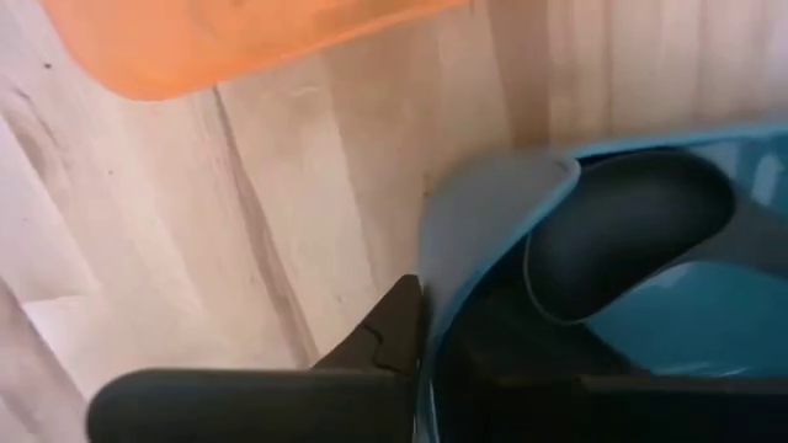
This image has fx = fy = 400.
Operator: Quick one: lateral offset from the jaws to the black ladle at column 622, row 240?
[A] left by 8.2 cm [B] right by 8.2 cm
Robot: B
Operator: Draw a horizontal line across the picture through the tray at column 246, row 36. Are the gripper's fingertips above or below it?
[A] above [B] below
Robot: B
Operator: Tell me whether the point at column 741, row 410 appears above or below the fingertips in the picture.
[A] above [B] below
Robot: B
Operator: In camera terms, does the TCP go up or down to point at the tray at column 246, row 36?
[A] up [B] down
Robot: A
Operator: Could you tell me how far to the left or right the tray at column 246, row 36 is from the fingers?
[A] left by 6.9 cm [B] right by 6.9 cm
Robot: A
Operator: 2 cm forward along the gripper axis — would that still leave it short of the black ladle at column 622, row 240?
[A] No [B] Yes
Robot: B
